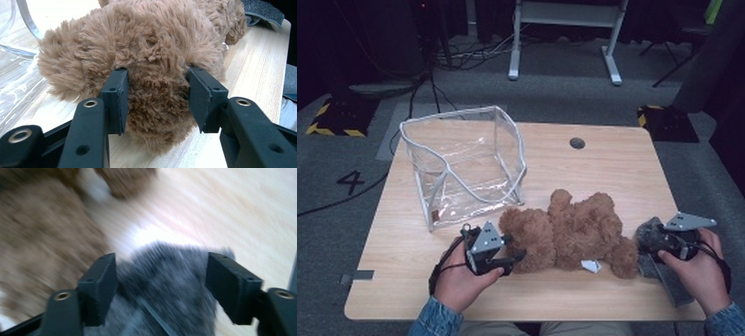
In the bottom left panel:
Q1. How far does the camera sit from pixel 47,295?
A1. 0.118 m

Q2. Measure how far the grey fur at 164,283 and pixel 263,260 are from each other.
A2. 0.134 m

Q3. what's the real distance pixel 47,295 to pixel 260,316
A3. 0.138 m

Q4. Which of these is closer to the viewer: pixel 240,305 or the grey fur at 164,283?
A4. pixel 240,305

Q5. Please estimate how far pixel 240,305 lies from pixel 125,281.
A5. 0.095 m

